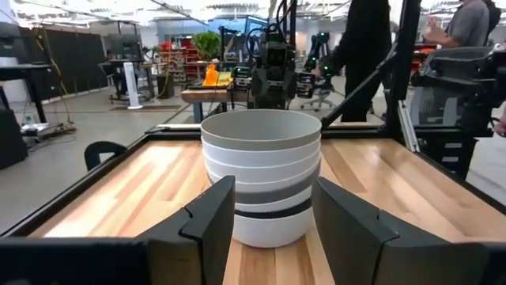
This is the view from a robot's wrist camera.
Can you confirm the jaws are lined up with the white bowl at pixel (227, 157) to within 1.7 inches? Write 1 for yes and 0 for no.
0
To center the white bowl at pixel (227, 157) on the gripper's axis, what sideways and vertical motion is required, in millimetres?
left 41; down 56
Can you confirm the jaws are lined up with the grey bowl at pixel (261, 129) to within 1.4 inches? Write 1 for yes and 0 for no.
0
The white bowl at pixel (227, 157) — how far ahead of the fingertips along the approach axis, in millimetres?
170
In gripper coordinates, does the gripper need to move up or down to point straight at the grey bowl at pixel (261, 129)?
down
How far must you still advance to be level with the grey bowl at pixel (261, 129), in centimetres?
29.2
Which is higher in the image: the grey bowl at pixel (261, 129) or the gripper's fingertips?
the grey bowl at pixel (261, 129)
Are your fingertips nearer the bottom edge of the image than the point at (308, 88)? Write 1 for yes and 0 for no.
1
